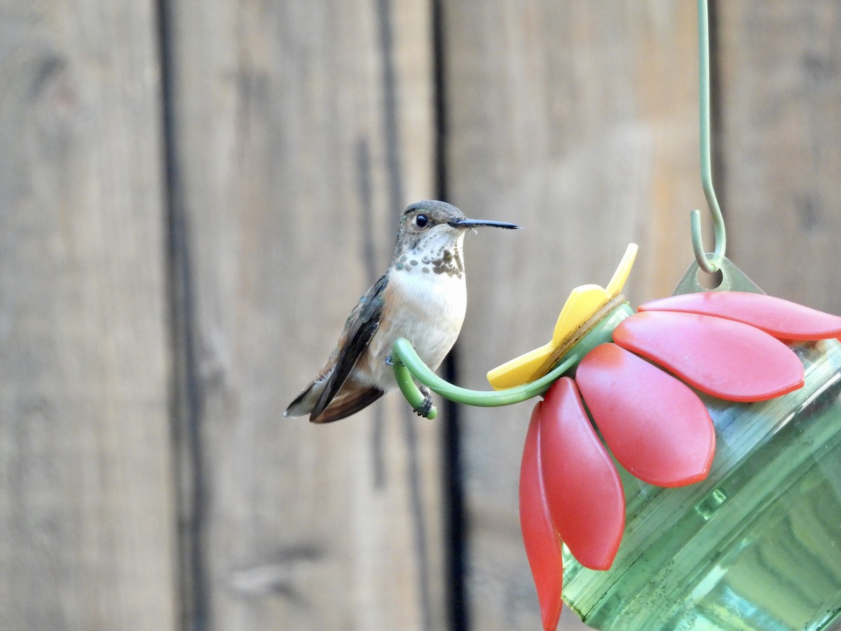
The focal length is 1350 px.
grip width for the hummingbird located at [398, 314] (cm)	2.8
the red plastic petal located at [579, 479] length estimate (cm)	4.1
camera-nearest of the hummingbird located at [398, 314] and the red plastic petal located at [579, 479]	red plastic petal
real length of the yellow plastic flower located at [565, 327] (cm)	4.4
